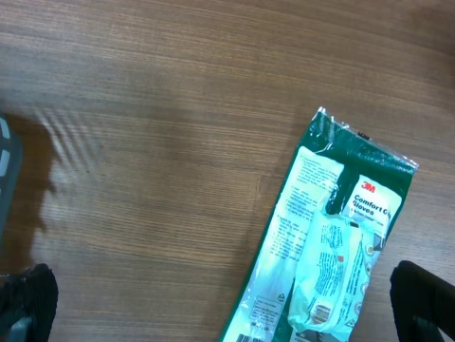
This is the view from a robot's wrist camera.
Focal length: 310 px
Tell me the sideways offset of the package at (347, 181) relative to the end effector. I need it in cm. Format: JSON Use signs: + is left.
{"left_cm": -12.3}

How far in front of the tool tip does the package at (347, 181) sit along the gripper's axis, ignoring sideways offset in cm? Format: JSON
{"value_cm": 21.7}

